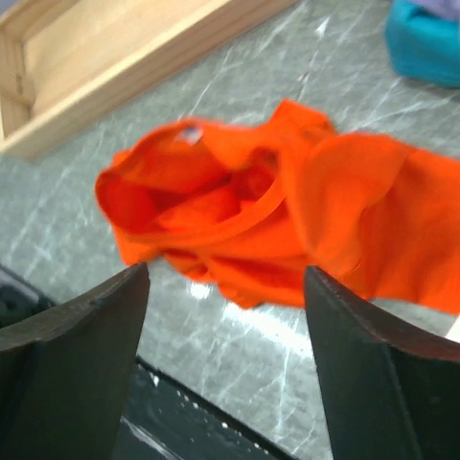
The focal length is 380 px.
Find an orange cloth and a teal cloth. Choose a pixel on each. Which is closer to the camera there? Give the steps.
Orange cloth: pixel (209, 181), depth ≈ 34.2 cm
Teal cloth: pixel (425, 47), depth ≈ 29.9 cm
Compare the depths: 29.9 < 34.2
Answer: teal cloth
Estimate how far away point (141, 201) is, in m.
0.354
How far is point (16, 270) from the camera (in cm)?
57.5
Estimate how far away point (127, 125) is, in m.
0.510
